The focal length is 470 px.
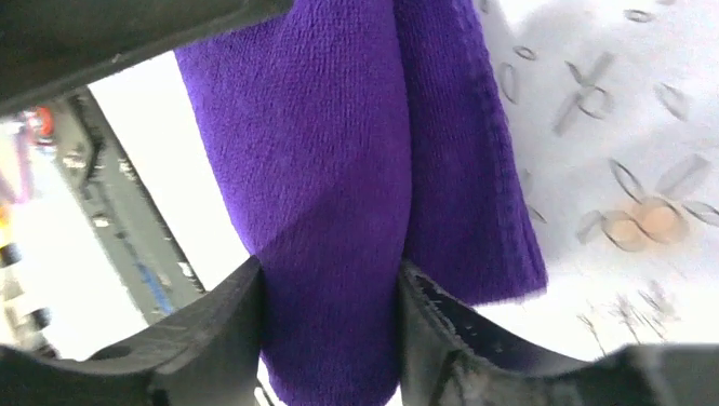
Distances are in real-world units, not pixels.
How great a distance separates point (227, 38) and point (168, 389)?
0.089 m

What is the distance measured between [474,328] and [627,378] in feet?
0.169

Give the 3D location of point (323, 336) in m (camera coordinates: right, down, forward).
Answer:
(-0.010, 0.037, 0.128)

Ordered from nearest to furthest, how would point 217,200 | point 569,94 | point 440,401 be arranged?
point 440,401, point 569,94, point 217,200

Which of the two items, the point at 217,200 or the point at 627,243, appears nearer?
the point at 627,243

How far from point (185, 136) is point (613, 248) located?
196mm

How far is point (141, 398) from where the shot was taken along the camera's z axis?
0.052 m

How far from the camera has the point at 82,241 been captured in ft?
1.348

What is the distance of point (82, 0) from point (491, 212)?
10.7cm

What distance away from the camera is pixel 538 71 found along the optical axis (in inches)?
4.69

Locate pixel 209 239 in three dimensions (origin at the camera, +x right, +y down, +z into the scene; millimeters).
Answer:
(-84, 20, 256)

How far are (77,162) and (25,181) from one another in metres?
0.206

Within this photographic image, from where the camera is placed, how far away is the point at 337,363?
0.129 meters

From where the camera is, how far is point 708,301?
0.113 meters

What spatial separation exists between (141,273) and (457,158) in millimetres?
288

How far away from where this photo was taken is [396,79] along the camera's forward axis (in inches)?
4.74

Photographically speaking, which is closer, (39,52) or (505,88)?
(39,52)

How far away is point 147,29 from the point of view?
9.9 cm

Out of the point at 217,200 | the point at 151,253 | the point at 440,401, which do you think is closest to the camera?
the point at 440,401

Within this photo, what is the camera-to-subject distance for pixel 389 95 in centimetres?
11.9

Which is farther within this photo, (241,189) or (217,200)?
(217,200)

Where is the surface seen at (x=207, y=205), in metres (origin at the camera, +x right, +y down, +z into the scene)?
(-0.081, 0.002, 0.245)

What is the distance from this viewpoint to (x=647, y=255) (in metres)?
0.118
